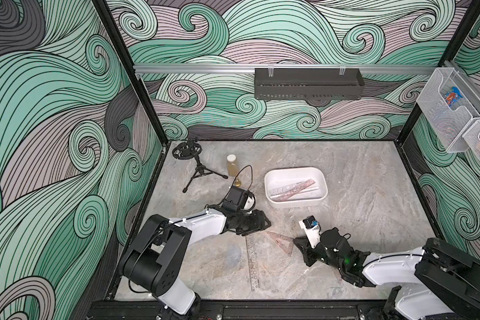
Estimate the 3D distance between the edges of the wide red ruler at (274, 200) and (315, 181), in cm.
20.2
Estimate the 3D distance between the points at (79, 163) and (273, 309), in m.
0.733
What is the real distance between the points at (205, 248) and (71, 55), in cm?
71.7
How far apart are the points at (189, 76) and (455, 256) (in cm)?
101.9
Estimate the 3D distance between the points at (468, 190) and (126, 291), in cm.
118.9
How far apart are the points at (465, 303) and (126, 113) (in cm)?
113.0
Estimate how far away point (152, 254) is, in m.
0.481
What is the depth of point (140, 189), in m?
1.065
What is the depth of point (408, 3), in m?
0.823
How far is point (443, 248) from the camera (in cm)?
48.1
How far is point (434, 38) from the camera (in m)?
0.901
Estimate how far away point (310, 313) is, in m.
0.766
